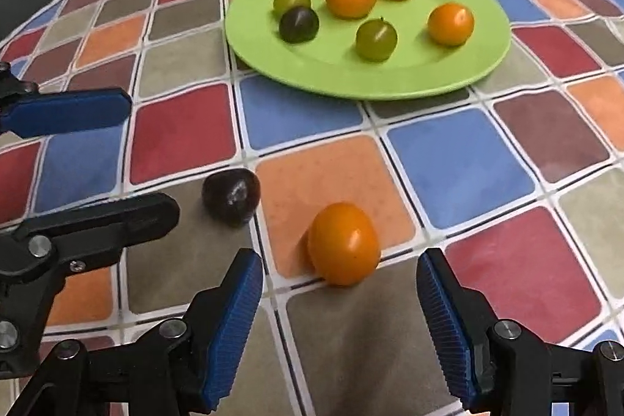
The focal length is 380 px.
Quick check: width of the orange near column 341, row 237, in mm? 29 mm.
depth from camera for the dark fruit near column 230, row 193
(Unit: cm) 16.7 cm.
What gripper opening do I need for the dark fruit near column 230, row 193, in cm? 2.8 cm.
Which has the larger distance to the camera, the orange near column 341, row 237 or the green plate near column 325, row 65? The green plate.
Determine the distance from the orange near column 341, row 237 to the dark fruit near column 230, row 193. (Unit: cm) 5.7 cm.
